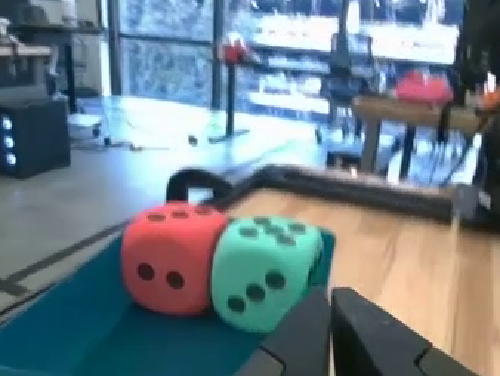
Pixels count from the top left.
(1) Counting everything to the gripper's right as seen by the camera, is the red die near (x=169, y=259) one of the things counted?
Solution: no
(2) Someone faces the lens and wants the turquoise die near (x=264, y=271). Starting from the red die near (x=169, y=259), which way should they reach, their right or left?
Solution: left
